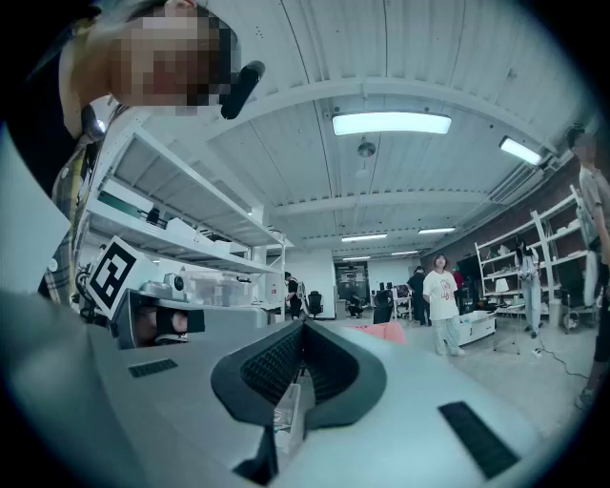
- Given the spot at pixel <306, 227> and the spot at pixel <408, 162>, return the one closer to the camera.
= spot at pixel <408, 162>
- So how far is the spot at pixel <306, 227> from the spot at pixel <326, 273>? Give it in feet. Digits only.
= 6.7
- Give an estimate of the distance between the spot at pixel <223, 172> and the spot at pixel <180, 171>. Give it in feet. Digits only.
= 3.8
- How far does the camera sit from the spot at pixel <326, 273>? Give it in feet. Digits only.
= 16.9
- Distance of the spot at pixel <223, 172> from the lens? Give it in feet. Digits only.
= 5.3
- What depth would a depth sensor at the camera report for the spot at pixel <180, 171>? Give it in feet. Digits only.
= 2.1
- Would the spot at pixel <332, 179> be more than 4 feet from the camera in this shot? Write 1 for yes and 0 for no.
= 1
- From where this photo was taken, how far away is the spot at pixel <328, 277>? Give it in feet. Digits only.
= 16.7
